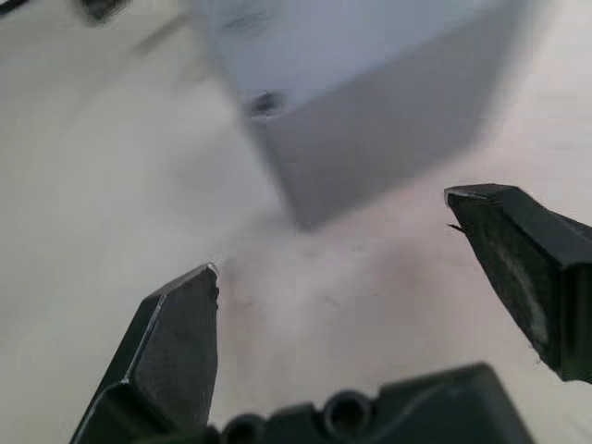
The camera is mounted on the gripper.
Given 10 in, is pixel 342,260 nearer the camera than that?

yes

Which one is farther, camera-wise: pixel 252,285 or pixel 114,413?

pixel 252,285

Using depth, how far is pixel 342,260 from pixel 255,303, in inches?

1.2 in

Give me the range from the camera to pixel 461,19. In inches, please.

2.9 in

